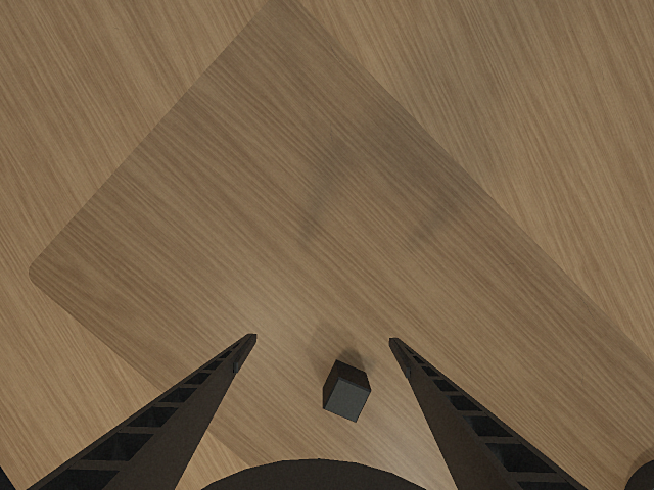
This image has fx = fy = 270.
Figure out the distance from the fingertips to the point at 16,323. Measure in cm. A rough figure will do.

Around 31 cm, I'd say.

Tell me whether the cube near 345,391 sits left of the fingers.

No

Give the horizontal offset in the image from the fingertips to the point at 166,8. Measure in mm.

About 143 mm left, I think.

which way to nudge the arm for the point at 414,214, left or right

Right!

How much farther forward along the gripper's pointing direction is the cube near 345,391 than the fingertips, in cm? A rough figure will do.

That'd be 7 cm.

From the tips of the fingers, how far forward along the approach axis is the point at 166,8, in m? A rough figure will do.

Roughly 0.09 m ahead of the tips.

